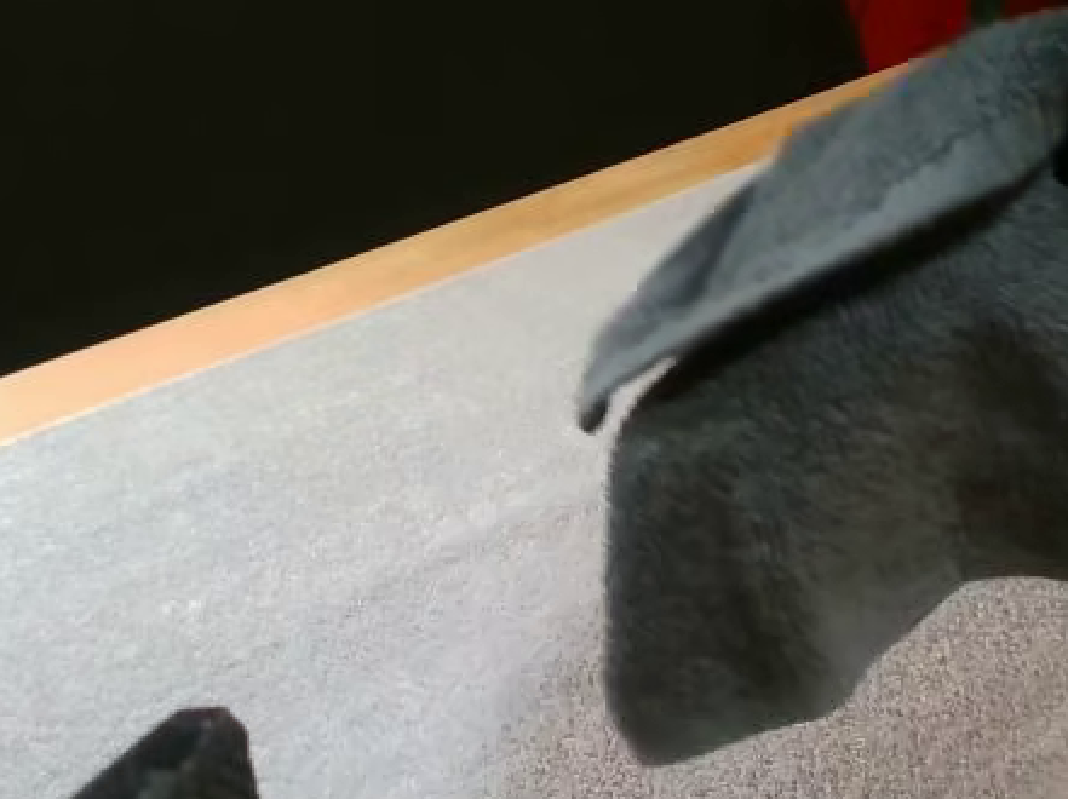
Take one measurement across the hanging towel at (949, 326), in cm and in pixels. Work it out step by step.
True size ≈ 10.3 cm
Endpoints: (882, 92), (1021, 576)
Size in the image = √((1021 − 882)² + (576 − 92)²) = 504 px
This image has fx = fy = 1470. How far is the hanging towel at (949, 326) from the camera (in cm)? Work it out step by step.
Distance = focal length × true size ÷ size in the image = 1470 × 10.3 ÷ 504 = 30.0 cm
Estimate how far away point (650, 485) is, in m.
0.282
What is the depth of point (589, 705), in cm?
49.7
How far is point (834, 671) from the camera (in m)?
0.294
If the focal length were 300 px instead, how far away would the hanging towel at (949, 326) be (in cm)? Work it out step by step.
Distance = focal length × true size ÷ size in the image = 300 × 10.3 ÷ 504 = 6.1 cm
